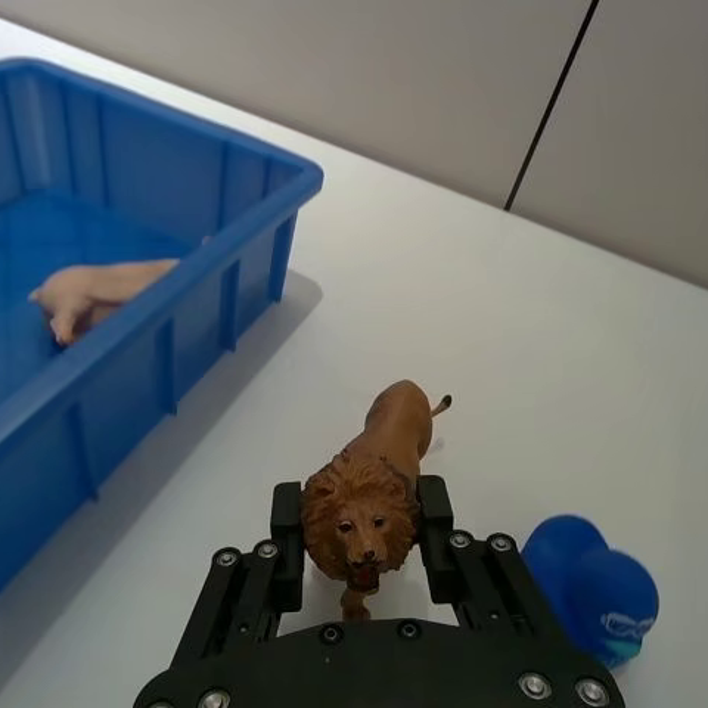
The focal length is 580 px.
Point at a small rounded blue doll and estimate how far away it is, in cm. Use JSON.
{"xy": [602, 596], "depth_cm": 17.3}
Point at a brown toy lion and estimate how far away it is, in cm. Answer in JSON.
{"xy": [360, 500], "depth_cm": 15.7}
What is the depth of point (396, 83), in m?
0.44
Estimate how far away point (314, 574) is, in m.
0.20
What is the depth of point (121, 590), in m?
0.18
